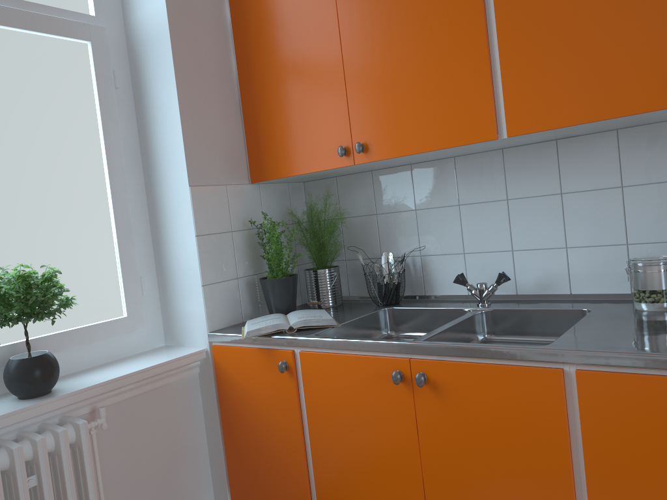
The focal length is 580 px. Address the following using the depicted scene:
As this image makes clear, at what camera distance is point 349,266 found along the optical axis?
2551mm

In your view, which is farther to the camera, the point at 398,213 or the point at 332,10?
the point at 398,213

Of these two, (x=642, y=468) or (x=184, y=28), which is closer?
(x=642, y=468)

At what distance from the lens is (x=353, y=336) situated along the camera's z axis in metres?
2.07

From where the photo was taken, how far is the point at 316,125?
2.13 m

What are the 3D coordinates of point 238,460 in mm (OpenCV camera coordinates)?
(-285, 800, 2128)

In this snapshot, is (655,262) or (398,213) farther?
(398,213)

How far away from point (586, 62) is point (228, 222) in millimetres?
1353

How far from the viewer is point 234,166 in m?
2.33

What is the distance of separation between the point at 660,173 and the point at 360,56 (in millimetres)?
1028

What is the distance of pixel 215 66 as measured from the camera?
228 cm

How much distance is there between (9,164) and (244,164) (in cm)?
86

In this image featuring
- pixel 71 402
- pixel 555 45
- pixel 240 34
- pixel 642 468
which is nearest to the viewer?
pixel 642 468

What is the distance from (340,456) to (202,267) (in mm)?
836

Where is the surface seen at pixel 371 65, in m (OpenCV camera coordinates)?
(0.19, -0.61, 1.96)

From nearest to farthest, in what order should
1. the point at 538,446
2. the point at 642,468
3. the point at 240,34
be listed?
the point at 642,468 → the point at 538,446 → the point at 240,34

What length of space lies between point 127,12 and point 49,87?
18.6 inches

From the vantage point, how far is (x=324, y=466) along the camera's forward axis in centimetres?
187

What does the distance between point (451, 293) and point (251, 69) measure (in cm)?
119

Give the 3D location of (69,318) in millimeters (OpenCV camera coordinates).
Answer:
(-858, 259, 2006)

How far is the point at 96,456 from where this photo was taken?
179 cm

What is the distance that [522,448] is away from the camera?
57.3 inches

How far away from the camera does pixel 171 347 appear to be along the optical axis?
2.27m
